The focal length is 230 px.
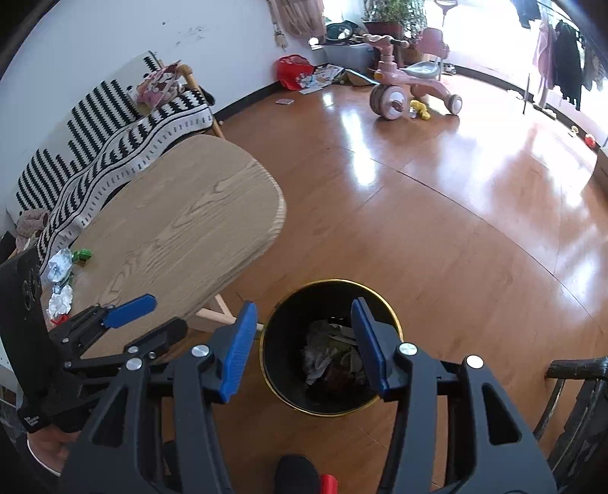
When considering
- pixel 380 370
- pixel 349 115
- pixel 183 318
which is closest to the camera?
pixel 380 370

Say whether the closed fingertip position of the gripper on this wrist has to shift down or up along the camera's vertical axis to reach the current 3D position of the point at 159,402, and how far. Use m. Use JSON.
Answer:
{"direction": "down", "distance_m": 0.021}

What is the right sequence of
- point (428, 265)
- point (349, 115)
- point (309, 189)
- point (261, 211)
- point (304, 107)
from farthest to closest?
point (304, 107)
point (349, 115)
point (309, 189)
point (428, 265)
point (261, 211)

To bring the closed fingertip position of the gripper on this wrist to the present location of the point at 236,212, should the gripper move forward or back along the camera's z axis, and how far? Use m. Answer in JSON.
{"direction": "forward", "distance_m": 0.172}

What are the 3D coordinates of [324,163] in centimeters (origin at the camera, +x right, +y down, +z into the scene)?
(8.7, -39.8, 102.5)

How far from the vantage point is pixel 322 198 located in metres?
0.897

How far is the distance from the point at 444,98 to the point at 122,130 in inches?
80.97

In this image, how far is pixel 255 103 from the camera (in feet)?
5.862

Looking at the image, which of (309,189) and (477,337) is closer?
(477,337)

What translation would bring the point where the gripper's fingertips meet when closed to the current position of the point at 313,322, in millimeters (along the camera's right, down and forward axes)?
(17, 133, 392)

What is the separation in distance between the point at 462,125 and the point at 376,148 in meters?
0.670

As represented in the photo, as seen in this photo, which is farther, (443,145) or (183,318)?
(443,145)

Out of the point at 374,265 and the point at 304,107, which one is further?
the point at 304,107

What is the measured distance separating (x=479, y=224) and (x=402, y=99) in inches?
33.55

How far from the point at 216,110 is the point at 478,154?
1.914m

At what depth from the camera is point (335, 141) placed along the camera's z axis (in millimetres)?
1115

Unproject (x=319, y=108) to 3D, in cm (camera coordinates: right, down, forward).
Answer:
(9.4, -98.0, 140.6)

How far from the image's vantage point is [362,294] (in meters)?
0.408

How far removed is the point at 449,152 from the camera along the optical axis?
906 mm

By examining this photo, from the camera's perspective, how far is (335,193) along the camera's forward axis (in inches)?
35.31

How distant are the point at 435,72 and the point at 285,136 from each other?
104.7 centimetres

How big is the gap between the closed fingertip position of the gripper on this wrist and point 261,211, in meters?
0.193

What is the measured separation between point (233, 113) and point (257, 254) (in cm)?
197.2

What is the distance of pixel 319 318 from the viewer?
0.520 metres

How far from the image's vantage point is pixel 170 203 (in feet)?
1.201

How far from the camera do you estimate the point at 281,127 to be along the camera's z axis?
1.341 metres

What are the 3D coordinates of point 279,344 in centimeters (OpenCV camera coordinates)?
(-5.3, 19.2, 44.0)
